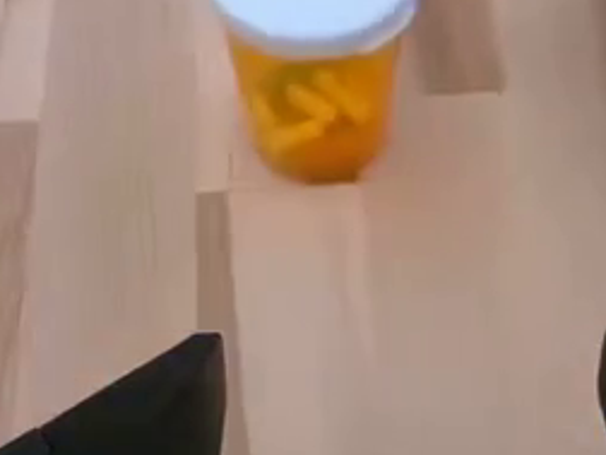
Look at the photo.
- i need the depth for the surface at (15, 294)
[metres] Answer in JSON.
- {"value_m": 0.202}
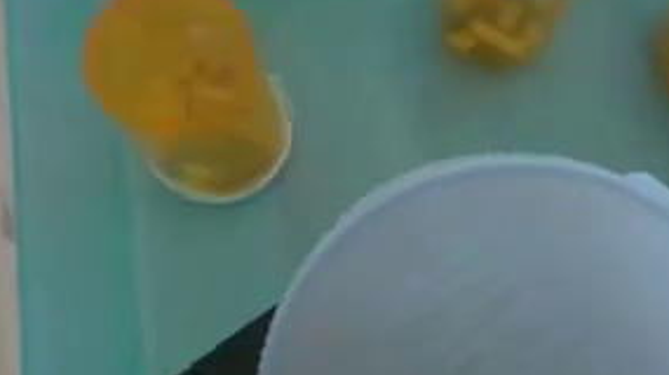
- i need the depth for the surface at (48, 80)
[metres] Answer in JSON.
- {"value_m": 0.252}
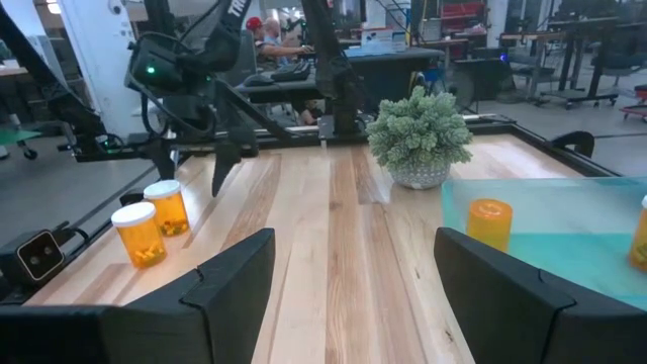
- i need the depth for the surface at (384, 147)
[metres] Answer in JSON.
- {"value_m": 0.486}
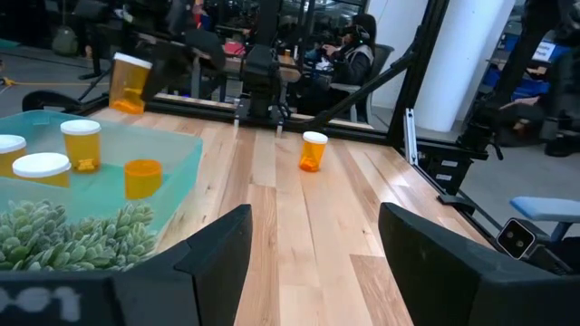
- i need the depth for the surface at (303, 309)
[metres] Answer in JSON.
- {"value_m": 0.274}
